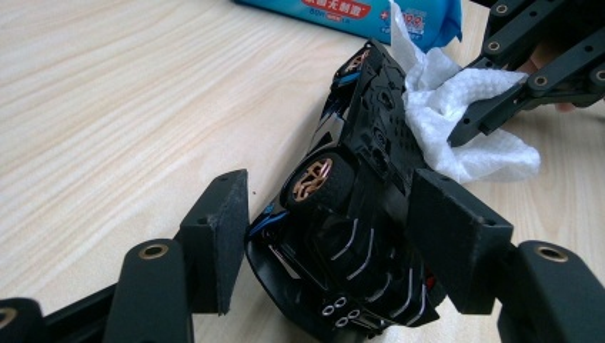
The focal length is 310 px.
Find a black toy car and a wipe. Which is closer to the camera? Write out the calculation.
Black toy car: pixel (346, 276), depth ~ 8.1 cm
Wipe: pixel (494, 159), depth ~ 14.3 cm
Depths: 8.1 < 14.3
Closer: black toy car
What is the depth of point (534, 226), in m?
0.176
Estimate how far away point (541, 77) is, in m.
0.139
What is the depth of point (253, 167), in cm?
16.3
